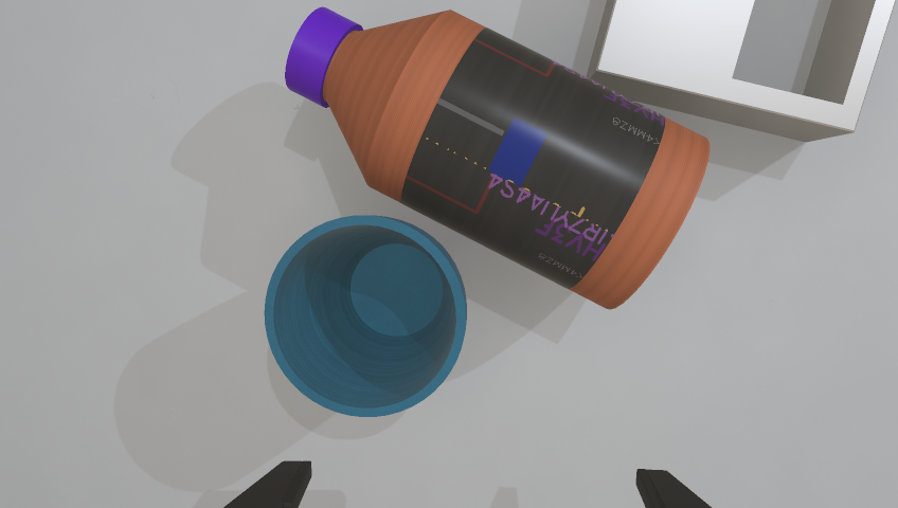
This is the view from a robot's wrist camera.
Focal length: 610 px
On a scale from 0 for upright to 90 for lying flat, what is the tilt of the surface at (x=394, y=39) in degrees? 45
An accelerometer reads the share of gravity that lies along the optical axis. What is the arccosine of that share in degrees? 6
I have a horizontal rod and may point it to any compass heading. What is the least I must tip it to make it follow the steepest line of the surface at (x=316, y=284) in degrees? 80
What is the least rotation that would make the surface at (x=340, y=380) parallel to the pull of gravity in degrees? 4
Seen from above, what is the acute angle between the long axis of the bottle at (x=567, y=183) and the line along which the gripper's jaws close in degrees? 27
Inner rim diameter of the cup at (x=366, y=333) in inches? 2.2
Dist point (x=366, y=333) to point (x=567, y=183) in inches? 4.2
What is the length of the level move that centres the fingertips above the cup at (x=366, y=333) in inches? 1.8
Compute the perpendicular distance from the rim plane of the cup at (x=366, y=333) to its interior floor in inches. 2.3
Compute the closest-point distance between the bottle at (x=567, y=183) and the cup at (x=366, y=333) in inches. 0.2
